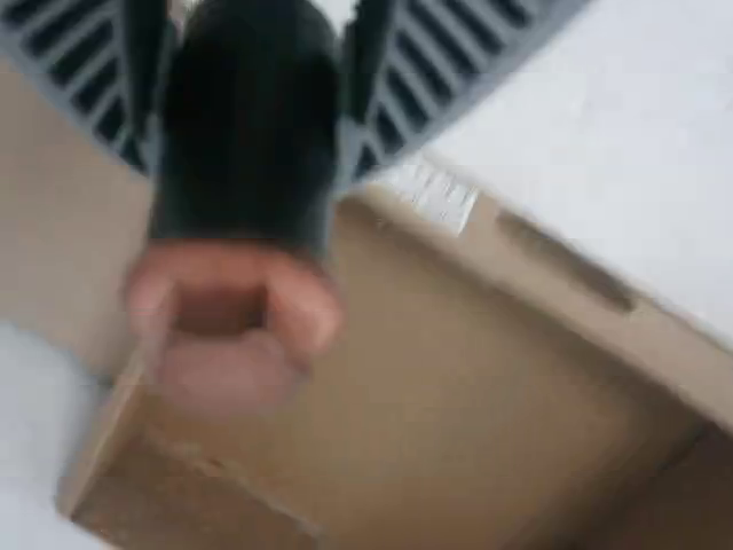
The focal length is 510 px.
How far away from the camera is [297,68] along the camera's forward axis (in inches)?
3.60

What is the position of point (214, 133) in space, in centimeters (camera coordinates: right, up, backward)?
(-2.7, 2.3, -8.5)

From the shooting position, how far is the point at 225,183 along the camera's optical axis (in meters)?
0.080

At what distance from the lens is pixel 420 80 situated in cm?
8.0

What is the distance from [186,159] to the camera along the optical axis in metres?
0.084

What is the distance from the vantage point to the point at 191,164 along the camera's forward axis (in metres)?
0.083

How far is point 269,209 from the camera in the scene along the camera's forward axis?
0.262ft

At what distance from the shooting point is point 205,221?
76 millimetres

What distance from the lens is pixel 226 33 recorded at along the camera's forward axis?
0.089m

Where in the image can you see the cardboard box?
[482,379]
